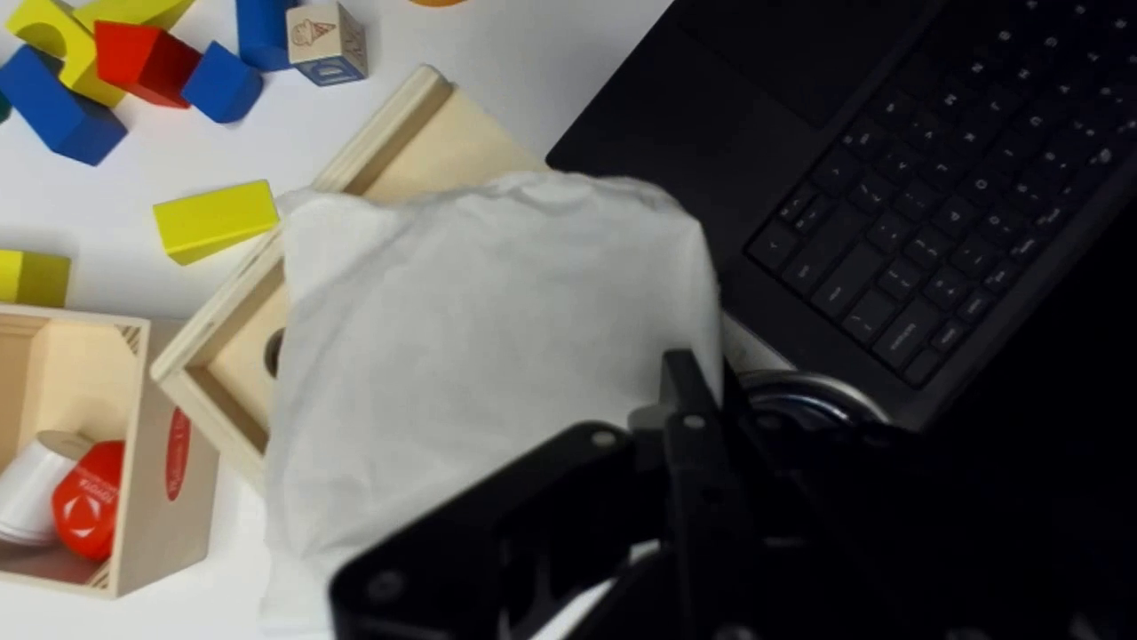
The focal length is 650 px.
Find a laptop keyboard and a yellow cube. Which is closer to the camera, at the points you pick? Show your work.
Laptop keyboard: pixel (989, 139), depth ~ 30.4 cm
Yellow cube: pixel (207, 220), depth ~ 35.2 cm
Depths: 30.4 < 35.2
Closer: laptop keyboard
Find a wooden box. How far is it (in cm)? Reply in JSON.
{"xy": [428, 148], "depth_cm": 21.4}
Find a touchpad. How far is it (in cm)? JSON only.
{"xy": [803, 45], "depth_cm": 32.1}
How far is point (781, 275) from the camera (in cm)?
31.4
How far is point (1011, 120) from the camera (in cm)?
30.4
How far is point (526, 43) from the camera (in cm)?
34.8
